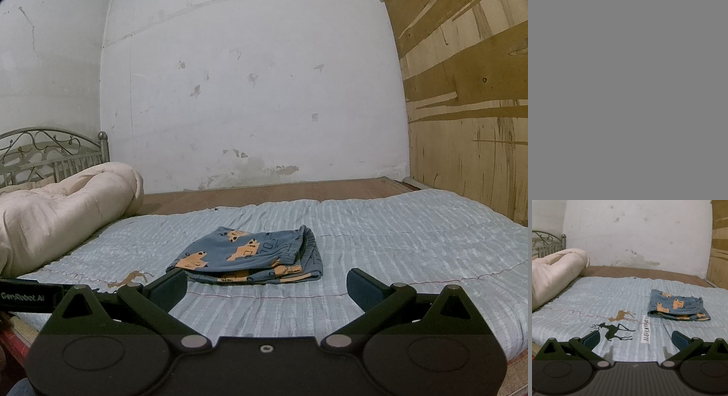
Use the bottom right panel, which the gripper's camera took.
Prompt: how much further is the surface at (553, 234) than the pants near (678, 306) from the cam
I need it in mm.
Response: 831 millimeters

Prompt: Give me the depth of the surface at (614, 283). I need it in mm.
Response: 638 millimeters

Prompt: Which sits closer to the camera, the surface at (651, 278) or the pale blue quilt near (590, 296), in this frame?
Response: the pale blue quilt near (590, 296)

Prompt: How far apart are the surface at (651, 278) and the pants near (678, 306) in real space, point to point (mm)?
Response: 690 millimeters

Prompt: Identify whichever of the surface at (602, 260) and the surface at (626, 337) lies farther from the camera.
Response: the surface at (602, 260)

